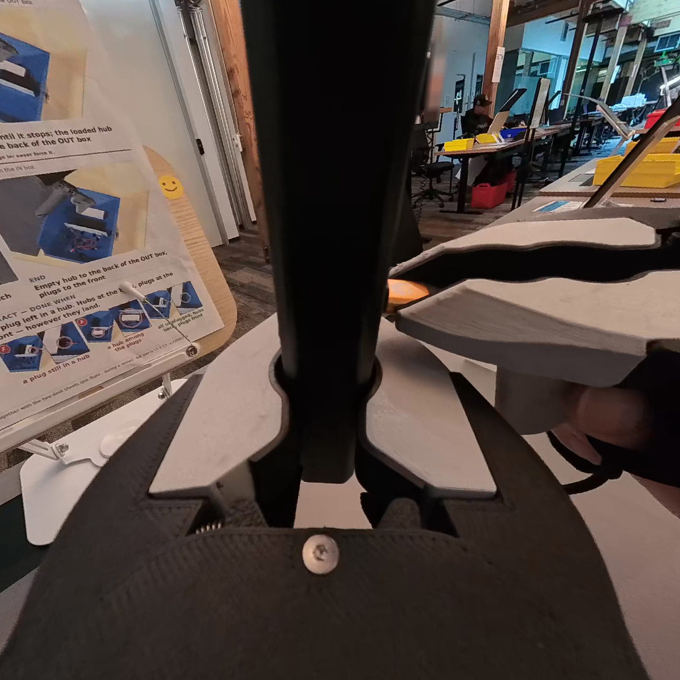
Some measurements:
Prompt: Tell me: the orange plug near (405, 291) or the spot at pixel (101, 273), which is nearer the camera?
Response: The orange plug near (405, 291)

Prompt: What's the depth of the spot at pixel (670, 321) in this frame (centimetres)?
Response: 7.3 cm

Prompt: Compared to the hub near (337, 147), how much farther from the lens is the spot at pixel (450, 162) (centimetres)?
Response: 430.3 cm

